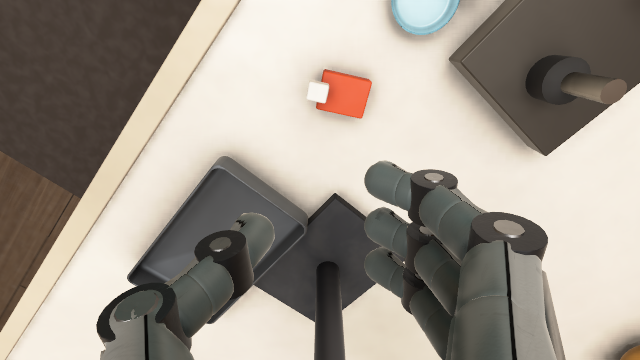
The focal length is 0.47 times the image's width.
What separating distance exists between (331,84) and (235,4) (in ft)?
0.344

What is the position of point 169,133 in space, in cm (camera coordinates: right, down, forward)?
(-15.4, -4.8, 32.0)

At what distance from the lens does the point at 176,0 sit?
1.098 m

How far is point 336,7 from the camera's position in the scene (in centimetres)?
26.9

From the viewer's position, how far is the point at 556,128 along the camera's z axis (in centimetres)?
28.3

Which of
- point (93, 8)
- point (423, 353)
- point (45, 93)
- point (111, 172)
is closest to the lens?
point (111, 172)

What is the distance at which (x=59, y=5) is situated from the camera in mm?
1108

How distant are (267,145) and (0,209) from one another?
6.189ft

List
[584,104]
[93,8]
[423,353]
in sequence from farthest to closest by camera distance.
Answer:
[93,8]
[423,353]
[584,104]

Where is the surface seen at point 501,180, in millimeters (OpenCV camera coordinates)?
(198, 1, 340)

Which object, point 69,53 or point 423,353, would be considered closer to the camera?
point 423,353

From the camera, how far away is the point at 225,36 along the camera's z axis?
0.280 metres

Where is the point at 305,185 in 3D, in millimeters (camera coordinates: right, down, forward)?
(-16, 6, 344)

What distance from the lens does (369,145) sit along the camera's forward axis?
0.323 metres

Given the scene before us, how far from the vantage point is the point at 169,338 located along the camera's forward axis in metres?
0.071

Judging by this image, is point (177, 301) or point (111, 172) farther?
point (111, 172)

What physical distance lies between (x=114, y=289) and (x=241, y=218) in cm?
40.7

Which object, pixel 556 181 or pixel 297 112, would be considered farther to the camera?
pixel 556 181

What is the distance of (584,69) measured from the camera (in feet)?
0.769

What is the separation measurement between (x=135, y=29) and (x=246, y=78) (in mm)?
1133

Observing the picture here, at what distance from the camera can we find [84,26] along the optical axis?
1.136 metres

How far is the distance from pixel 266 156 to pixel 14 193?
1769 millimetres

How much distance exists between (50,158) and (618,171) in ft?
5.975
